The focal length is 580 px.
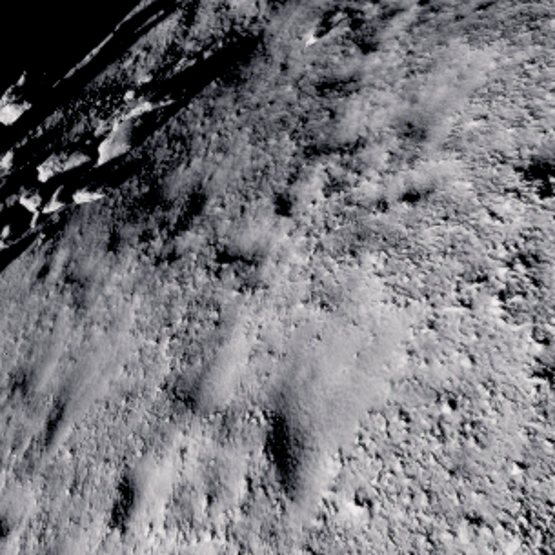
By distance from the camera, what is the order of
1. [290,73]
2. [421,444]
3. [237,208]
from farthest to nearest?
[290,73], [237,208], [421,444]

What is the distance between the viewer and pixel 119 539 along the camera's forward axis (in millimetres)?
5382

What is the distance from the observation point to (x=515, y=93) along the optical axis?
240 inches

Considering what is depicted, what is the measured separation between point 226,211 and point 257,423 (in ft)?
14.2

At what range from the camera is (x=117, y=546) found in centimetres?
533

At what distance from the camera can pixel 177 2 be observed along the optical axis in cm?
2109

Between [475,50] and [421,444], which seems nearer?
[421,444]

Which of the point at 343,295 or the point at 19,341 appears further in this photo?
the point at 19,341

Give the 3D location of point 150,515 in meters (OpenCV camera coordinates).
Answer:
(-1.16, 2.07, 5.31)

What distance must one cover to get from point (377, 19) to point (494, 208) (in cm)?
736

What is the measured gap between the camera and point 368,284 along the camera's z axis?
5524 mm

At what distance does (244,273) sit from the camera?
7.30m

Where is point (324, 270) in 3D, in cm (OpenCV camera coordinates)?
(46, -11, 619)

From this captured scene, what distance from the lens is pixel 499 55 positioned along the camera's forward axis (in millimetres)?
6898

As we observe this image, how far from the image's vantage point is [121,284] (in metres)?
9.32

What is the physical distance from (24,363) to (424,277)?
23.0 feet

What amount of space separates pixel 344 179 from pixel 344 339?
9.13 feet

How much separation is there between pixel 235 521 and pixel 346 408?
1.18 m

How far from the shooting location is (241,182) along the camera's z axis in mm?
9274

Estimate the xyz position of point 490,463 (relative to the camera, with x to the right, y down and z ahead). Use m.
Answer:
(1.16, 1.01, 3.59)

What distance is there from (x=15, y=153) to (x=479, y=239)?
1724 centimetres

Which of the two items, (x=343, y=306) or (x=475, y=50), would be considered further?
(x=475, y=50)

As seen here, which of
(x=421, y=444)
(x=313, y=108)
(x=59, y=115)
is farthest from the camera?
(x=59, y=115)
